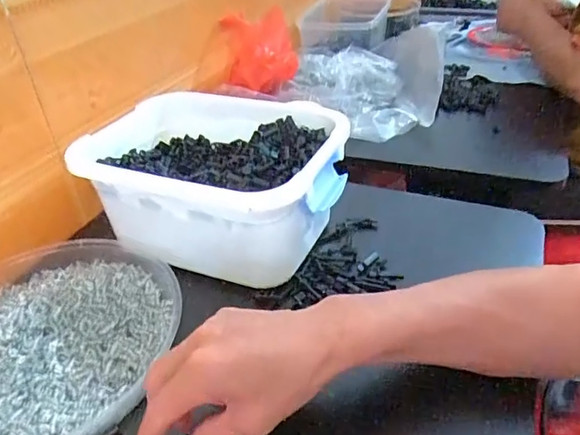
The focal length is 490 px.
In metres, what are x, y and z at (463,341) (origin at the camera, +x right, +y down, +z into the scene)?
(0.121, 0.087, 0.345)

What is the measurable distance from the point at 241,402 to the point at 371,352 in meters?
0.090

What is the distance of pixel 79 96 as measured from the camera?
554 mm

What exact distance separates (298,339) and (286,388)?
0.101 ft

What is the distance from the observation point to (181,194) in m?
0.433

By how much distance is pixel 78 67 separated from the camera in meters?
0.548

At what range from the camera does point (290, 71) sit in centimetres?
83.4

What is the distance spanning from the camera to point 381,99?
2.645 ft

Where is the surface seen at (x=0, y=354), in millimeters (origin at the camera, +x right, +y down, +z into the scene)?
(-228, 107, 389)

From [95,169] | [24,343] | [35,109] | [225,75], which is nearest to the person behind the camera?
[24,343]

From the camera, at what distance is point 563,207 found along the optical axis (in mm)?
921

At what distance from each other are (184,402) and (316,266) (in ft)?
0.726

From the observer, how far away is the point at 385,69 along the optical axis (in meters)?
0.803

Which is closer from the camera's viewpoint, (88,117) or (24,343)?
(24,343)

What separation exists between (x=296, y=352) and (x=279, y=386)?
2.3 centimetres

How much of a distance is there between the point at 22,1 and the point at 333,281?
1.314ft

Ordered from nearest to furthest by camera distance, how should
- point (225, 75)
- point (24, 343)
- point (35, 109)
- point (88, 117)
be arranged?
point (24, 343), point (35, 109), point (88, 117), point (225, 75)

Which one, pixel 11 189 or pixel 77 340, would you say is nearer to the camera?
pixel 77 340

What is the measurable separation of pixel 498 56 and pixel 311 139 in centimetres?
67.3

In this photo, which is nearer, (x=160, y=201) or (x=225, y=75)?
(x=160, y=201)

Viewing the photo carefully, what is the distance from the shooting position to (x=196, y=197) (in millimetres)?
427

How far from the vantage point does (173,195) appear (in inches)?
17.19

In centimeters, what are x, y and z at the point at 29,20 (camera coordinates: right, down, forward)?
(-25.3, -19.1, 47.9)
